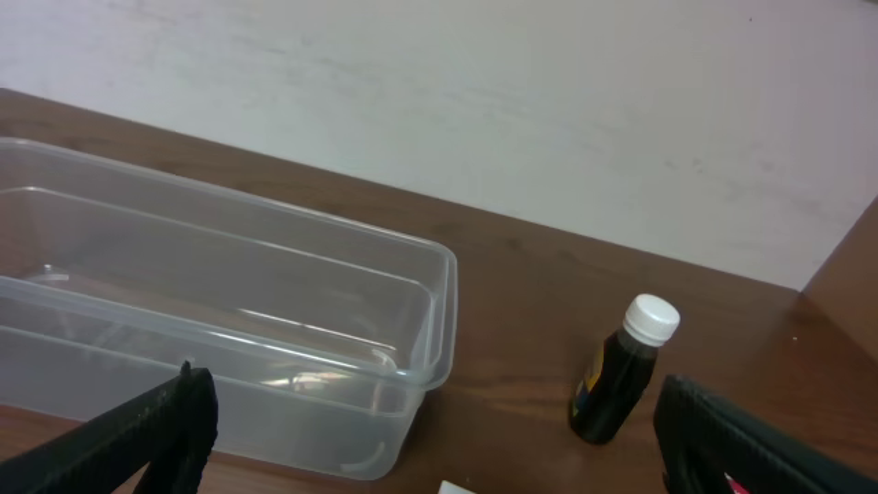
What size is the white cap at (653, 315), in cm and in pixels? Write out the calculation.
True size ≈ 3.2 cm
Edge pixels: (638, 341), (663, 299)
Apparent size = √((663 - 638)² + (341 - 299)²) = 49 px
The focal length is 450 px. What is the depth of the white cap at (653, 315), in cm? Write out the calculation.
Distance from the camera = focal length · true size / apparent size = 450 · 3.2 / 49 = 29.4 cm
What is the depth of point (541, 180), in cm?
59.6
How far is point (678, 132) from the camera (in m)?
0.557
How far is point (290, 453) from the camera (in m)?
0.240
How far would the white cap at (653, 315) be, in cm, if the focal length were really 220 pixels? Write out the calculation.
Distance from the camera = focal length · true size / apparent size = 220 · 3.2 / 49 = 14.4 cm
